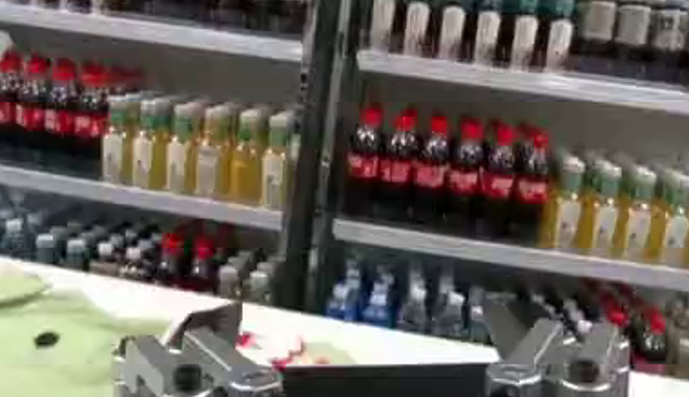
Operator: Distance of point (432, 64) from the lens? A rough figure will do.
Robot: 49 inches
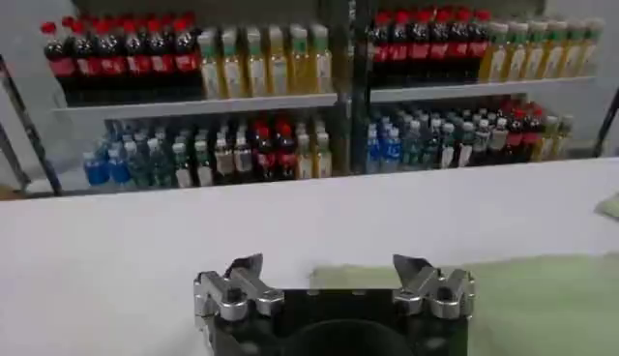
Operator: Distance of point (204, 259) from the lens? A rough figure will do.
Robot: 11 inches
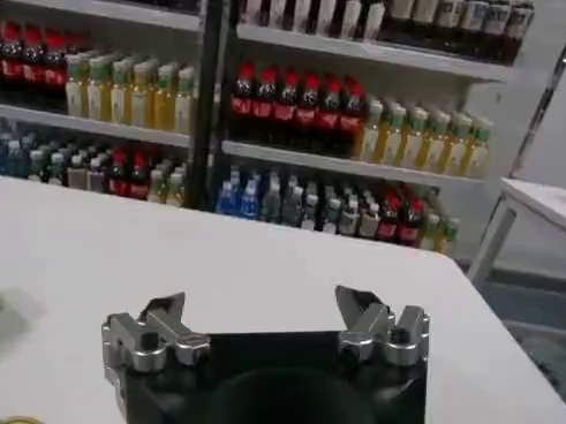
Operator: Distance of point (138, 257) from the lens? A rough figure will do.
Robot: 17 inches
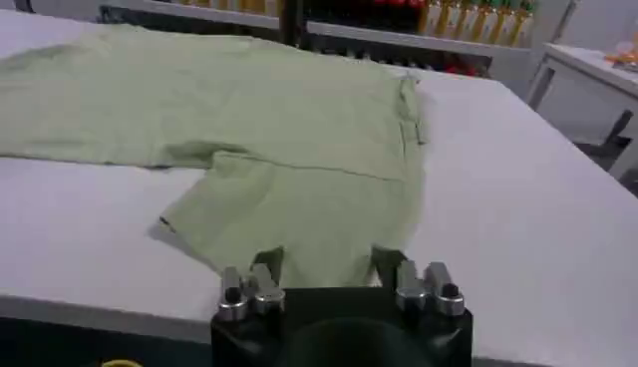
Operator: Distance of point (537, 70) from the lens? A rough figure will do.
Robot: 47 inches
